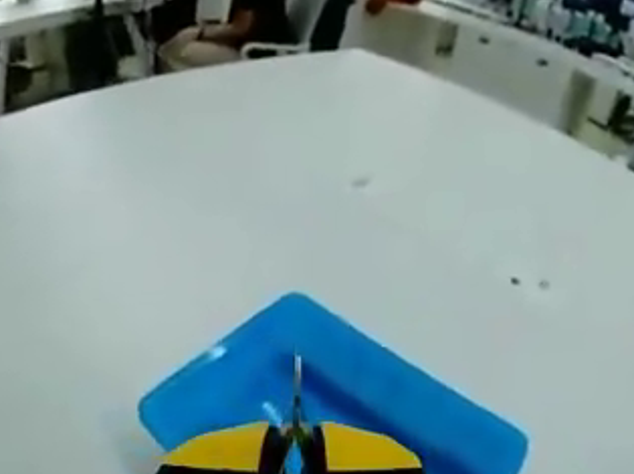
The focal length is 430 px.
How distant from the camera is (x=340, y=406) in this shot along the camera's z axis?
0.815ft

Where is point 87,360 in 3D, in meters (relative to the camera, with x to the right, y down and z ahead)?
(-0.150, 0.084, 0.246)

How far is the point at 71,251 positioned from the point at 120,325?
10.0 cm

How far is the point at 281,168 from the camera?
1.574ft

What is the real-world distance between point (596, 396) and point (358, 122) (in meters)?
0.492

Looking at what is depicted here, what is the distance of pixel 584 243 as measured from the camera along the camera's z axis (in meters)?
0.444

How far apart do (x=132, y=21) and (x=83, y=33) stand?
42.8 cm

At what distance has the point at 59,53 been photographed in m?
2.133

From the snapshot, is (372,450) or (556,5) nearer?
(372,450)

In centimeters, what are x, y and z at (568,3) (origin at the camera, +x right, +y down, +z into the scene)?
(322.0, -286.8, 408.1)

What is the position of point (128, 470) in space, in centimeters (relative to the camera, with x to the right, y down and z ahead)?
(-10.2, 13.2, 19.4)

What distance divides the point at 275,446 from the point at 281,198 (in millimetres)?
349

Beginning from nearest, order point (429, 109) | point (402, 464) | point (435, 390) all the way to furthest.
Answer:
1. point (402, 464)
2. point (435, 390)
3. point (429, 109)

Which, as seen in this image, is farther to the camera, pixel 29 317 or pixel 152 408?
pixel 29 317

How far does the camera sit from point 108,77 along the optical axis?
196.6cm

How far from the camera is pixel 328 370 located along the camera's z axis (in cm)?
25.5

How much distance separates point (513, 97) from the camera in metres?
2.235

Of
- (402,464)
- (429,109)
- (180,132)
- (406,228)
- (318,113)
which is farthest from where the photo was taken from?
(429,109)

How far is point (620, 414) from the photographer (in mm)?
255

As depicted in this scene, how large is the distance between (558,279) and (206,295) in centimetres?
33.5

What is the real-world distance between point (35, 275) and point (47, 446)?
0.157 metres

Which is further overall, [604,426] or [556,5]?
[556,5]

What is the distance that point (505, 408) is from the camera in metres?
0.260
